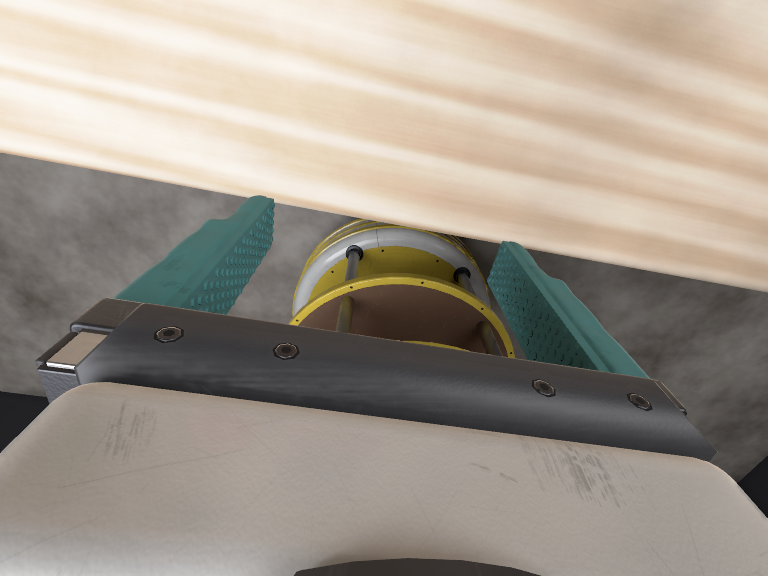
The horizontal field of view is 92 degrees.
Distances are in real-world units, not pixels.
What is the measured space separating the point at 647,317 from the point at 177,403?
162.2 cm

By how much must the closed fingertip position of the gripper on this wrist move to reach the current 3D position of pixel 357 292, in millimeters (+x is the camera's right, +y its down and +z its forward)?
(-56, 32, 587)

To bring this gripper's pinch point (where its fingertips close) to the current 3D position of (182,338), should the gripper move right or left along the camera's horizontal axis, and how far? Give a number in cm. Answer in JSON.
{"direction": "left", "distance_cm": 3.7}

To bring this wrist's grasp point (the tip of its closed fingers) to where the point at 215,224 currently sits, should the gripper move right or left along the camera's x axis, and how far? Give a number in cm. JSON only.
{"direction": "left", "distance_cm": 6.2}

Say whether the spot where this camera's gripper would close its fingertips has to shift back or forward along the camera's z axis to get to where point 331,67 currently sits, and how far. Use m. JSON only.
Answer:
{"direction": "forward", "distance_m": 0.123}

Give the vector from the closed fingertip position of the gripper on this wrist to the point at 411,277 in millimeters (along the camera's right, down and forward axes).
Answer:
(55, 1, 575)

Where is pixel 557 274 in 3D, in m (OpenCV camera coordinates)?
(0.584, -0.045, 1.253)

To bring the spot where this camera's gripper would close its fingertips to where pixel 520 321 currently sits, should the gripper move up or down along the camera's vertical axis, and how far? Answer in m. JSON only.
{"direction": "down", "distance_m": 0.036}

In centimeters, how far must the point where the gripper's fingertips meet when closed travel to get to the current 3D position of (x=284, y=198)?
21.4

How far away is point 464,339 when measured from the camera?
0.833 metres

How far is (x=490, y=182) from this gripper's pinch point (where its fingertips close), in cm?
21.3

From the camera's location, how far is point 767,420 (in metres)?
1.614

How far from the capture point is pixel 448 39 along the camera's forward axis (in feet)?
0.979

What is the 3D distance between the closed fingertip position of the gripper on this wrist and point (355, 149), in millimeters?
189

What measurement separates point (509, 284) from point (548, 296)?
31 mm

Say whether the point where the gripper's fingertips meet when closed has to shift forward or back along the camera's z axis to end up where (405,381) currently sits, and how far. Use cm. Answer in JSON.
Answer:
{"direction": "back", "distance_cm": 11.7}

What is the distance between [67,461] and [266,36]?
1.117 ft

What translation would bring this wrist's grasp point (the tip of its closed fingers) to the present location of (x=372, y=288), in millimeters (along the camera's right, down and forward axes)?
(-25, 24, 583)

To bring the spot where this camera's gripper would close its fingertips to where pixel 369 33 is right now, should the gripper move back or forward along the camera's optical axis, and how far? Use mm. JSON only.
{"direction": "forward", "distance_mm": 112}

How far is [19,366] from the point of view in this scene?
1.439 m
